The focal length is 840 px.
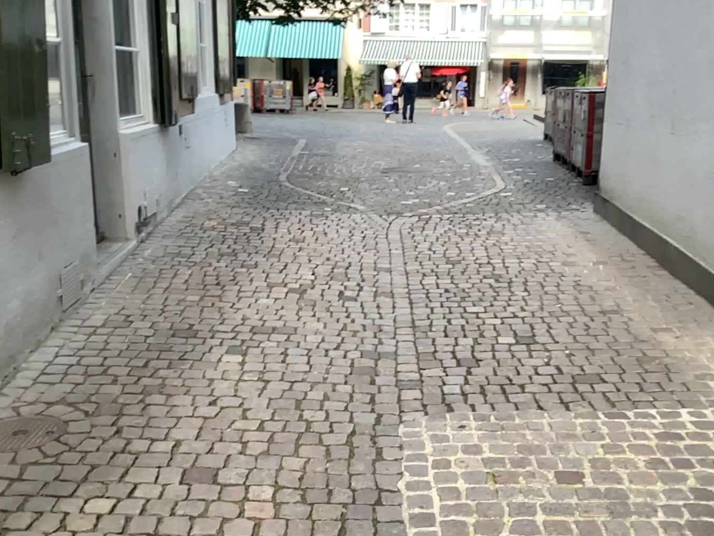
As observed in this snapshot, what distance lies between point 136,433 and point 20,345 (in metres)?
0.94

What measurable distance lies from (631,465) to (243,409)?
146cm

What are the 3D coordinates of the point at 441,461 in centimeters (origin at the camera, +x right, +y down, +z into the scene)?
(29, 67, 289)

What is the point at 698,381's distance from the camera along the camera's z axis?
351cm

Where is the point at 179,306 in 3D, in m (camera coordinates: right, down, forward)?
(-0.94, 0.20, 4.50)

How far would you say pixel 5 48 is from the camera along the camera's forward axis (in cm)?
333

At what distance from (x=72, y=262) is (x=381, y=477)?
2294mm

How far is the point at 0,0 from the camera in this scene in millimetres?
3274

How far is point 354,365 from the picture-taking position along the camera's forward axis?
3.76 meters

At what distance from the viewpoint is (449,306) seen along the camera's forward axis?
4.60 metres

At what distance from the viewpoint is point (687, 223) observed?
489 centimetres

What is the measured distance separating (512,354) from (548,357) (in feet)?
0.54

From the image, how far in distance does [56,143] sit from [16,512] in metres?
2.29

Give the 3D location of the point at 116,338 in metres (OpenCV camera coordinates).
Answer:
(-1.13, 0.33, 4.01)

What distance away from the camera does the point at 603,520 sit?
8.22 ft

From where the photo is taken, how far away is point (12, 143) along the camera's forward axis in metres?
3.44

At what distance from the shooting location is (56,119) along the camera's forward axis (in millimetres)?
4421
